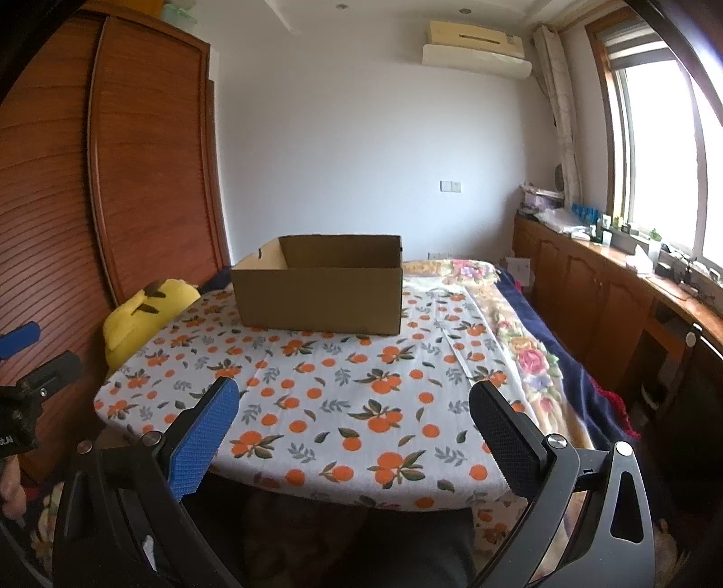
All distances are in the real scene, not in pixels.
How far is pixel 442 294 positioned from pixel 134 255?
101.3cm

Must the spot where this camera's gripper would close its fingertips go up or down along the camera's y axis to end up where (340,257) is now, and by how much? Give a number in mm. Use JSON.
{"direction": "up", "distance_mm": 138}

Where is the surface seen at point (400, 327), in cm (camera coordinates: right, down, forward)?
(8.0, 4.9, 47.2)

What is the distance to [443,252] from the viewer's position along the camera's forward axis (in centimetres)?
222.1

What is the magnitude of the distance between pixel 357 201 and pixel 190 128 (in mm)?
1411

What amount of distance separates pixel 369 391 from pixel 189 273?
3.615 ft

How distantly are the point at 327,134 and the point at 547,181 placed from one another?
1902mm

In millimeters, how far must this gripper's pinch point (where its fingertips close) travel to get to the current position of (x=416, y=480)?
186

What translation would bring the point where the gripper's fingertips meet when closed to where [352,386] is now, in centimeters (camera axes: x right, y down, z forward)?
(-0.3, 8.3, 24.1)

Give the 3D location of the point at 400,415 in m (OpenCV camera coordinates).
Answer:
(0.057, 0.142, 0.316)

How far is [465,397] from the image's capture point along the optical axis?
33.1 cm

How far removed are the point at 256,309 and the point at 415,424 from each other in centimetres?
34.2

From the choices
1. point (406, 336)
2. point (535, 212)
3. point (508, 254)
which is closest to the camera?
point (406, 336)

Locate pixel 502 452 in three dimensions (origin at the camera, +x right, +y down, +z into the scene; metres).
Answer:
(0.050, 0.052, 0.074)

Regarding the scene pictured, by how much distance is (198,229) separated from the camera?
1.159 m

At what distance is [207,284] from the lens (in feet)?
3.981

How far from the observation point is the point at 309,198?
2148 mm

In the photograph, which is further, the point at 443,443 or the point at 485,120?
the point at 485,120

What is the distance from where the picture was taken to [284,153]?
6.553ft

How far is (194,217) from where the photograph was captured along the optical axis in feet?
3.698

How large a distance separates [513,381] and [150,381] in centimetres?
56.9

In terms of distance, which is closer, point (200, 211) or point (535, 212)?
point (200, 211)

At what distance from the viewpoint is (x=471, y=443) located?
264 mm

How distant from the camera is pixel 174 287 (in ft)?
2.484

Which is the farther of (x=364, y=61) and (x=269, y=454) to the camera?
(x=364, y=61)

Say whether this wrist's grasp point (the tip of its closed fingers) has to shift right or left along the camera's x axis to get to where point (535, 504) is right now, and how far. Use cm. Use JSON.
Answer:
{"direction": "right", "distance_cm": 4.1}

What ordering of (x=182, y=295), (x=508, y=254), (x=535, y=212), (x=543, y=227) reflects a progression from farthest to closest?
(x=508, y=254), (x=535, y=212), (x=543, y=227), (x=182, y=295)
